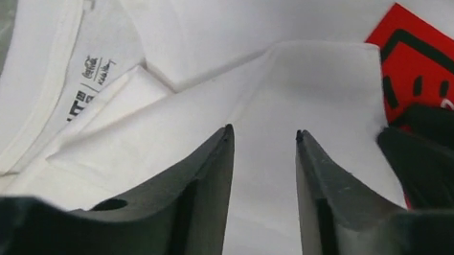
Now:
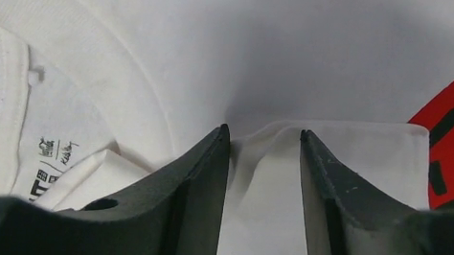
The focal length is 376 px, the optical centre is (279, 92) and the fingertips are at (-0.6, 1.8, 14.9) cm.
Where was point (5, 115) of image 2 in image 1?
[62, 35]
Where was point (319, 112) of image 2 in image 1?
[299, 34]
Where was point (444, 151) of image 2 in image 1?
[392, 68]
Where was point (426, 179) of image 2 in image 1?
[381, 93]
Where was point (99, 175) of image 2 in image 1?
[128, 91]
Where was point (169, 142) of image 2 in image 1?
[185, 61]
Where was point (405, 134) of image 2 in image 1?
[363, 53]
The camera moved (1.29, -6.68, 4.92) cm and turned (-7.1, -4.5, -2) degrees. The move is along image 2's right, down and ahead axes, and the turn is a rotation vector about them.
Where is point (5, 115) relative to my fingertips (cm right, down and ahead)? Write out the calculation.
Same point in image 1: (62, 35)
Lens distortion: small
Corrected for the turn = (62, 35) rotated by (7.1, 4.5, 2) degrees = (97, -17)
Parallax in y = -17 - 115 = -132 px
Pixels from centre = -17 - 92 = -109 px
Depth = (focal length × move down - pixels from centre × move ahead) / parallax = (376 × (-6.68) - (-109) × 4.92) / (-132) = (-2511.68 - (-536.28)) / (-132) = -1975.4 / (-132) = 15.0 cm
Right of the camera = (x - centre x) × depth / focal length = (5 - 279) × 15.0 / 376 = -10.9 cm
Down from the camera = (y - centre y) × depth / focal length = (115 - 92) × 15.0 / 376 = 0.9 cm
From the fingertips = (right, down, depth) - fingertips = (-10.9, 0.9, 15.0) - (-0.6, 1.8, 14.9) = (-10.3, -0.9, 0.1) cm
Would the fingertips close on that exact spot? no
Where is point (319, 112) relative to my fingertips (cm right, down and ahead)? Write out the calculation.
Same point in image 1: (299, 34)
Lens distortion: small
Corrected for the turn = (299, 34) rotated by (7.1, 4.5, 2) degrees = (333, -14)
Parallax in y = -14 - 112 = -126 px
Pixels from centre = -14 - 92 = -106 px
Depth = (focal length × move down - pixels from centre × move ahead) / parallax = (376 × (-6.68) - (-106) × 4.92) / (-126) = (-2511.68 - (-521.52)) / (-126) = -1990.16 / (-126) = 15.8 cm
Right of the camera = (x - centre x) × depth / focal length = (319 - 279) × 15.8 / 376 = 1.7 cm
Down from the camera = (y - centre y) × depth / focal length = (112 - 92) × 15.8 / 376 = 0.8 cm
From the fingertips = (right, down, depth) - fingertips = (1.7, 0.8, 15.8) - (-0.6, 1.8, 14.9) = (2.3, -1.0, 0.9) cm
Would the fingertips close on that exact spot? maybe
